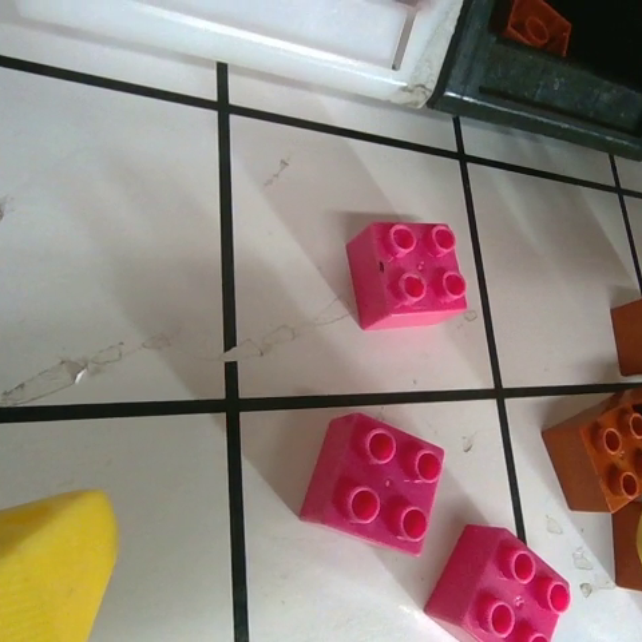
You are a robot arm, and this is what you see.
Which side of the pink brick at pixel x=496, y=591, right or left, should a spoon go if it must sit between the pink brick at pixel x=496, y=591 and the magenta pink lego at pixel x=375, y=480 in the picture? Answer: Left
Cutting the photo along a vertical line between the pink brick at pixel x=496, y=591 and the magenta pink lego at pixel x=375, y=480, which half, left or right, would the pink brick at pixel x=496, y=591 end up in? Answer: Right
